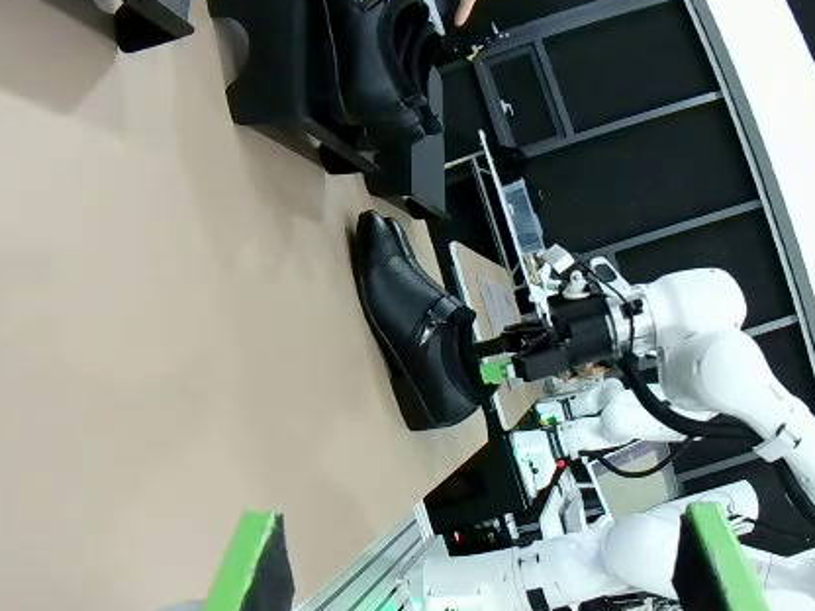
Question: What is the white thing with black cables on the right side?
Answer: A robot arm

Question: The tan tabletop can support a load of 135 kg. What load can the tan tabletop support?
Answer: The tan tabletop can support 135 kg.

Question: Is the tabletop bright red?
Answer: No, the tabletop is tan.

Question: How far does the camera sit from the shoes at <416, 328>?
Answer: It's 79.5 centimetres away.

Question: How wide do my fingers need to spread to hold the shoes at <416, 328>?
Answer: My estimate is 11.1 centimetres.

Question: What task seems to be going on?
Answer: Robot arms handling shoes

